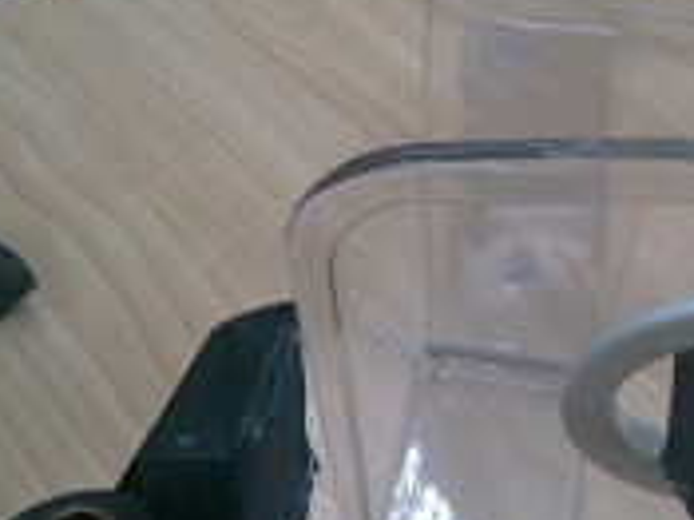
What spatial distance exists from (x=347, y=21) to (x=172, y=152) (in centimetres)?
9.3

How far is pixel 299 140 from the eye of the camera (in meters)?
0.307

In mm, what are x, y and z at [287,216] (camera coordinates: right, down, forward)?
(-18, -14, 283)

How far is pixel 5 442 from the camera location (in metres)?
0.237

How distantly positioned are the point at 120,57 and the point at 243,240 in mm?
115

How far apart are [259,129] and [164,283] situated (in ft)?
0.241

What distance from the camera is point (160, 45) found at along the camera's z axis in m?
0.352

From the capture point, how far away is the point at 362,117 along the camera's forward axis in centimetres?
31.2

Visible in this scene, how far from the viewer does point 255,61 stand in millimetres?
339

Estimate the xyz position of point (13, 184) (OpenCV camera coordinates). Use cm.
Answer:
(-11.3, -2.5, 30.7)

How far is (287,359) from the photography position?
91 mm

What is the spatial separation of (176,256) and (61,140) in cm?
7.6

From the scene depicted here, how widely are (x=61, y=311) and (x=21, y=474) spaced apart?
0.054m

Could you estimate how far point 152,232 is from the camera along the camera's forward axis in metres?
0.284

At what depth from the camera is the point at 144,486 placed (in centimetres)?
7.2

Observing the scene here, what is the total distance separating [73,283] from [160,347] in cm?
4.1

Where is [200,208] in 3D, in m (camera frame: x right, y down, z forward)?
(-0.047, -0.016, 0.289)

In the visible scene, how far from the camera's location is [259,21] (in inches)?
13.99
